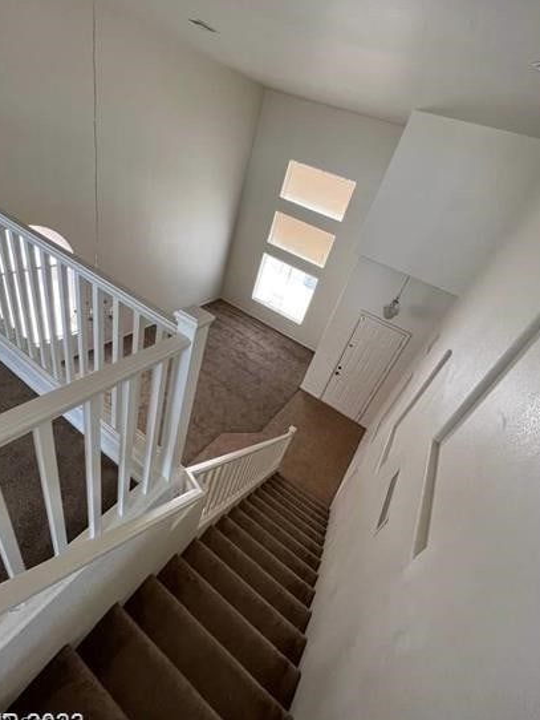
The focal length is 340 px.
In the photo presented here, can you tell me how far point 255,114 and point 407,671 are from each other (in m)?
7.60

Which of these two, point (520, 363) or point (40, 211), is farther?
point (40, 211)

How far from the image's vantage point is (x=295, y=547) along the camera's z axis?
3.14 meters

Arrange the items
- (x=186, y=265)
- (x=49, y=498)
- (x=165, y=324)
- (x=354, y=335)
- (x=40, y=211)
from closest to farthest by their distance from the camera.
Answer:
(x=49, y=498)
(x=165, y=324)
(x=40, y=211)
(x=354, y=335)
(x=186, y=265)

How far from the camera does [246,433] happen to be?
535 centimetres

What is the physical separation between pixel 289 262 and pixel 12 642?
6.78 m

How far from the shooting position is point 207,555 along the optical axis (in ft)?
7.57

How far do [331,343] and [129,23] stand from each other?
494 cm

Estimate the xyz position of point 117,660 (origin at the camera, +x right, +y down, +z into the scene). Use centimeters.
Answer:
(-66, 129, 152)

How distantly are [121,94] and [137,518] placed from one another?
16.1ft

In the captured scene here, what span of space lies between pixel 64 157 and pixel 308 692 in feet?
17.2

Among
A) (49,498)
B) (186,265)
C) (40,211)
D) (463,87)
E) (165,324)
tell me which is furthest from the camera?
(186,265)

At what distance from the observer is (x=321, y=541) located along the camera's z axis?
3.66 metres

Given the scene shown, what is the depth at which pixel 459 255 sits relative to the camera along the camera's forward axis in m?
4.12

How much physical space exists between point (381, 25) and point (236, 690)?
11.4 feet

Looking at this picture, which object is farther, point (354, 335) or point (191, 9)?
point (354, 335)

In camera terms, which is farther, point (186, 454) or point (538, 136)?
point (186, 454)

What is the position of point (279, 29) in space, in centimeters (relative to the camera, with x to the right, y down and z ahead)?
(7, -248, 243)

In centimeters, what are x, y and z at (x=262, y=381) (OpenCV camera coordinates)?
(-16, 39, 641)

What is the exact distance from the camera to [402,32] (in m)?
1.82

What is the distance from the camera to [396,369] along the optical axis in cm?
541

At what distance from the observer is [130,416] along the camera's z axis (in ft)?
4.49

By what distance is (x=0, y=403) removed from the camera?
2077 mm
